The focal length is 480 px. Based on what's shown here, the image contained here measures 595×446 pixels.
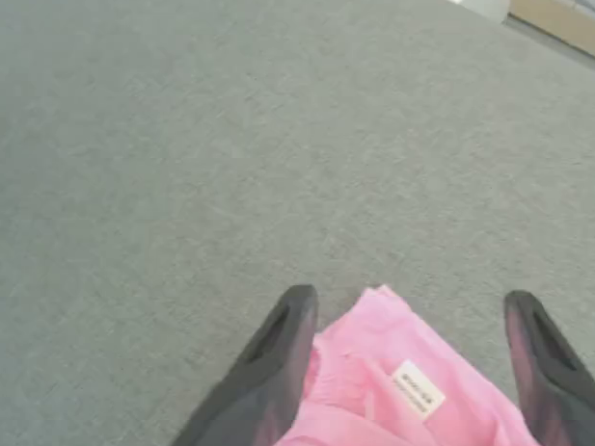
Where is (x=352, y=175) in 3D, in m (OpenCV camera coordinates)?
(0.034, -0.028, 0.287)

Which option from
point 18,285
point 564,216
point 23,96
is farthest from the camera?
point 23,96

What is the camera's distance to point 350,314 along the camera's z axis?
9.08 inches

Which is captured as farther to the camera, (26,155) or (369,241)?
(26,155)

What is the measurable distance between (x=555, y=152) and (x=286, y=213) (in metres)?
0.172

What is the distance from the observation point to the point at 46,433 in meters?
0.254

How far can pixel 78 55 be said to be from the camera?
14.45 inches

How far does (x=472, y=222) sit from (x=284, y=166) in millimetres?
116

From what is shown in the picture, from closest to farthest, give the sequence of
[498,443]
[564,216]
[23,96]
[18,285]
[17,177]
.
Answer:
1. [498,443]
2. [564,216]
3. [18,285]
4. [17,177]
5. [23,96]

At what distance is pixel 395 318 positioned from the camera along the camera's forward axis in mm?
226

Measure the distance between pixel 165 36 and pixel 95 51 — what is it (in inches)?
1.88

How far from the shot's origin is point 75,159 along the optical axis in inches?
12.70

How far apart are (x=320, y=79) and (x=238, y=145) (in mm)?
73

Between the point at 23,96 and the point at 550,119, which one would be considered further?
the point at 23,96

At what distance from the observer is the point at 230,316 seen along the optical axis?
10.16 inches

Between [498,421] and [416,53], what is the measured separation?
25.1cm

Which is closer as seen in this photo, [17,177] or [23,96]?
[17,177]

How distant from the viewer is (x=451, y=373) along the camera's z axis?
0.212 m

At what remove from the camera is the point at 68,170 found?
319 millimetres

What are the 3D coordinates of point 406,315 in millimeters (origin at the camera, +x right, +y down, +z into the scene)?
(53, 45, 227)

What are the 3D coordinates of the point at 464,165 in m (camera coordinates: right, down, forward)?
(0.102, -0.036, 0.282)

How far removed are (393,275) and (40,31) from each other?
314mm

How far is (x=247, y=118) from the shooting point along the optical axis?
0.318 m
